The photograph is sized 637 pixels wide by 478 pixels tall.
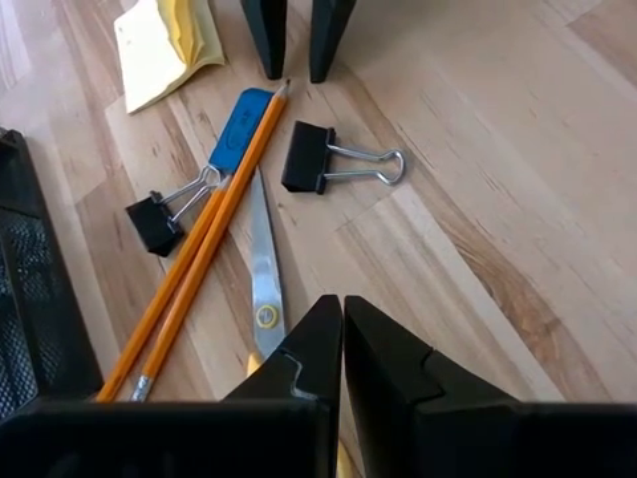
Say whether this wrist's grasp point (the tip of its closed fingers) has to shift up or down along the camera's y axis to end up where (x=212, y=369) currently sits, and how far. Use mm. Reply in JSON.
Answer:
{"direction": "down", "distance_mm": 42}

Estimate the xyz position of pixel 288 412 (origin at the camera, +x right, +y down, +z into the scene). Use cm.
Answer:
(-0.2, 1.4, 3.5)

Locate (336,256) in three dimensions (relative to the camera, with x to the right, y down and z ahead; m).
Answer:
(0.008, 0.008, 0.192)

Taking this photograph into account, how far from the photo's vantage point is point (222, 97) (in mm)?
240

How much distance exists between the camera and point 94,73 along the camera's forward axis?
0.953 feet

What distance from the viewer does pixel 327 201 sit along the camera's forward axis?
201 mm

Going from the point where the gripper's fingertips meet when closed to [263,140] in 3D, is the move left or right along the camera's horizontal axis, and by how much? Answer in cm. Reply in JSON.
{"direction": "left", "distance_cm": 3.6}

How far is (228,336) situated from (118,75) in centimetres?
19.5

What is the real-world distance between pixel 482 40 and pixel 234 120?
12.6 cm

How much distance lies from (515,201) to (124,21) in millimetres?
273

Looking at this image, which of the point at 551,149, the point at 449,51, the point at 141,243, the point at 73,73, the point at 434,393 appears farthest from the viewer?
the point at 73,73

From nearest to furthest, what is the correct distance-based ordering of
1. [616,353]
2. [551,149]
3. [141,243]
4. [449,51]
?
1. [616,353]
2. [551,149]
3. [449,51]
4. [141,243]

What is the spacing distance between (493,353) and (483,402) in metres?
0.11

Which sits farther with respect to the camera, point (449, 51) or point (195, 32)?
point (195, 32)

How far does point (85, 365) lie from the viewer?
226 millimetres

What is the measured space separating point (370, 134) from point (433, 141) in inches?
1.15

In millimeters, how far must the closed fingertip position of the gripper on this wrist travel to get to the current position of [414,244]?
79

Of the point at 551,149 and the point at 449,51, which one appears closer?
the point at 551,149

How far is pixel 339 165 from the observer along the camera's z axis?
203mm

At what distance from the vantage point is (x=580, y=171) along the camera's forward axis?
0.17 metres

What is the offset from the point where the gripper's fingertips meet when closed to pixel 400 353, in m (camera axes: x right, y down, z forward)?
(0.006, 0.000, -0.036)

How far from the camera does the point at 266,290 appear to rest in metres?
0.20

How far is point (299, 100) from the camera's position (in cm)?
22.1

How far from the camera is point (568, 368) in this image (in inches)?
5.96

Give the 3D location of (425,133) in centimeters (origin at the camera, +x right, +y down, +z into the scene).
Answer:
(4.7, -4.6, 19.0)

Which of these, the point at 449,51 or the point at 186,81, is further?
the point at 186,81

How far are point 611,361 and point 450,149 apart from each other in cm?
9.9
